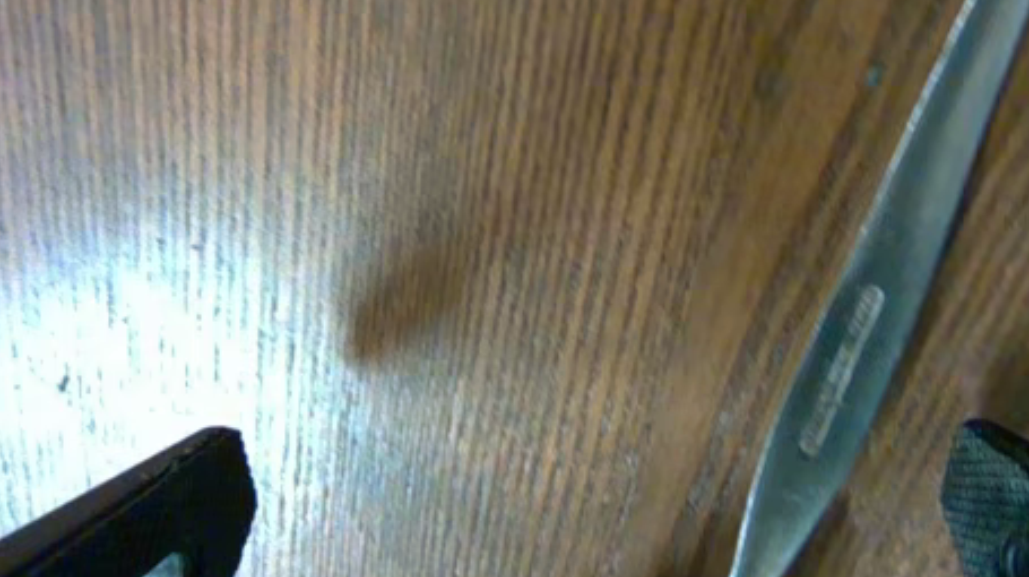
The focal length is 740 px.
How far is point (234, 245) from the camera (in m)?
0.10
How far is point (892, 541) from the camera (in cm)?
11.1
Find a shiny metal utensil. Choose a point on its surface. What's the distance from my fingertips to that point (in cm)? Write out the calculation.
Where the fingertips would meet: pixel (595, 464), depth: about 9.5 cm
Shiny metal utensil: pixel (835, 397), depth: about 9.2 cm
Ahead = object depth - fingertip depth = 9.2 - 9.5 = -0.3 cm
Right of the fingertips: about 3.0 cm
Down from the fingertips: about -0.9 cm
Straight-line distance = sqrt(ahead^2 + right^2 + down^2) = sqrt((-0.3)^2 + 3.0^2 + (-0.9)^2) = 3.1 cm
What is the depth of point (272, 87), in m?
0.09
